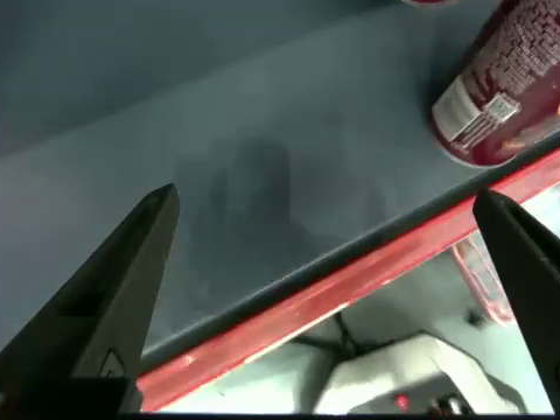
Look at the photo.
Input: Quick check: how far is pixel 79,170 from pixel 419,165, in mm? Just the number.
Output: 195
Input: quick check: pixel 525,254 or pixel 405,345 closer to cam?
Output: pixel 525,254
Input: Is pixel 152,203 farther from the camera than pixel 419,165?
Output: No.
